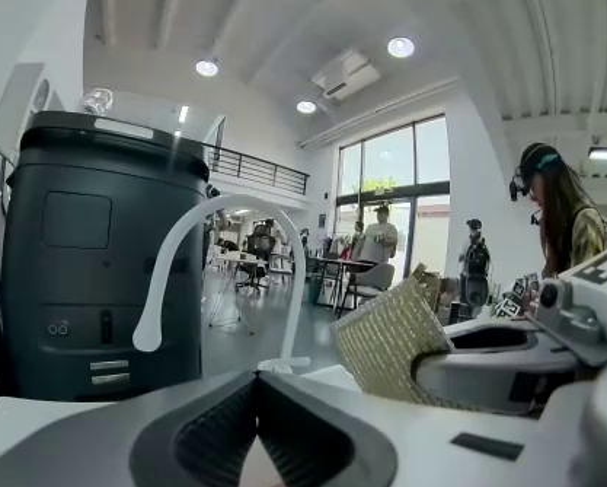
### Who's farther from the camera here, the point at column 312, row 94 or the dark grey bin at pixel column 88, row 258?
The point at column 312, row 94 is the farther one.

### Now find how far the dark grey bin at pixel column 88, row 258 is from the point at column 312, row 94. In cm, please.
About 651.0cm apart.

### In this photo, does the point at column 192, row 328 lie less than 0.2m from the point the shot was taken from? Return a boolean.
false

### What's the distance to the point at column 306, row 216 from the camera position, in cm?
About 686.6cm from the camera.

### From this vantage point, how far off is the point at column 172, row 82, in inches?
The camera is 154.3in from the point at column 172, row 82.

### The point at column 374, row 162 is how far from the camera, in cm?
Somewhere near 585.8cm.

